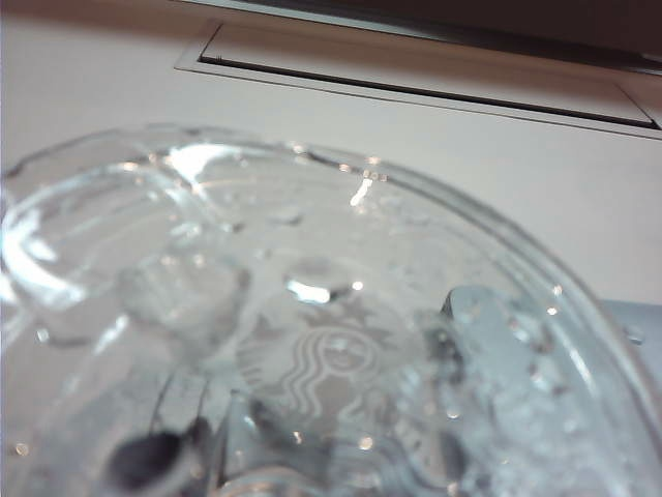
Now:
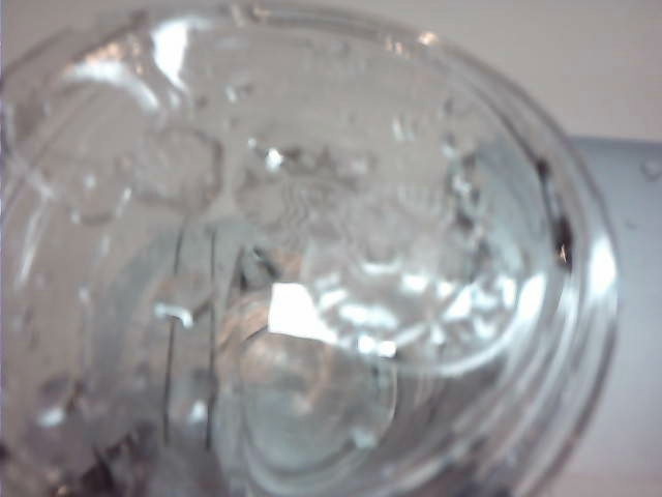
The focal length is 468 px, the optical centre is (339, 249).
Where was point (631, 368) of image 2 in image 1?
out of view
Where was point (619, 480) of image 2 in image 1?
out of view
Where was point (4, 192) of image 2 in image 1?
out of view
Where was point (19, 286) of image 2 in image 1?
out of view
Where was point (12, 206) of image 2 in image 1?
out of view
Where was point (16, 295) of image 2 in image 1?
out of view
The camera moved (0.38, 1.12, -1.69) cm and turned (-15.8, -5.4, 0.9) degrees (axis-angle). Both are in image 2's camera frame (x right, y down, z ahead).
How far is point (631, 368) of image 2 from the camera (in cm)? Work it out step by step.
Same point in image 1: out of view, so can't triangulate
Estimated depth: about 14.4 cm
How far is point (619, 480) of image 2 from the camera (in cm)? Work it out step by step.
Same point in image 1: out of view, so can't triangulate
Estimated depth: about 12.6 cm
